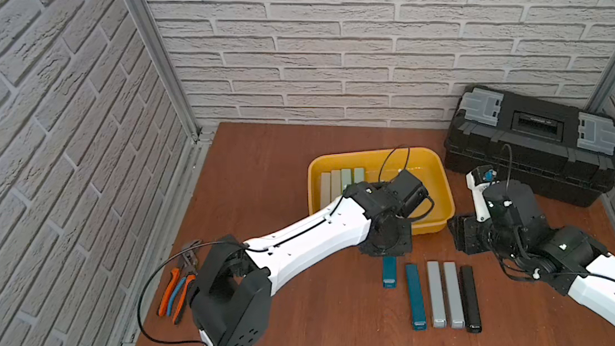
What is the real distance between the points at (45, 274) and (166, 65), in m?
0.585
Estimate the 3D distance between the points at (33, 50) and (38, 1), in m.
0.087
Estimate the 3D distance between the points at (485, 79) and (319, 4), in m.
0.497
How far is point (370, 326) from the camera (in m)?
0.863
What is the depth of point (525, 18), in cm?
99.1
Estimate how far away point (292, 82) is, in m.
1.143
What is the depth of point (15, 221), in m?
0.629
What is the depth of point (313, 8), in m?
0.970
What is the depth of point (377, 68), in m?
1.108
